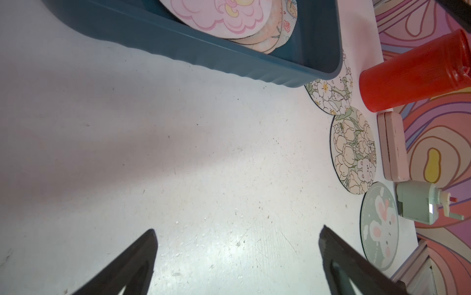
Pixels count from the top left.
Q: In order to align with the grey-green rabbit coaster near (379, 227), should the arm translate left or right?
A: right
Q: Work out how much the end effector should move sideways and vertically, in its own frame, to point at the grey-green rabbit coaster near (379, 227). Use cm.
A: right by 32.3 centimeters; down by 23.6 centimeters
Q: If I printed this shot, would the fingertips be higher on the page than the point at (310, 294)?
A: yes
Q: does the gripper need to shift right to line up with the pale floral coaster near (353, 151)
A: yes
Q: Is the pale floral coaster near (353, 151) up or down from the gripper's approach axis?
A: down
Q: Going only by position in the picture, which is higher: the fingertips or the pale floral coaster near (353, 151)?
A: the pale floral coaster near (353, 151)
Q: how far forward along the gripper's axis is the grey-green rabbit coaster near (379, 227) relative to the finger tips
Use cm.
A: 19.0 centimeters
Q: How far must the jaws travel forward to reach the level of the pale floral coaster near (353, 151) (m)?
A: 0.250 meters
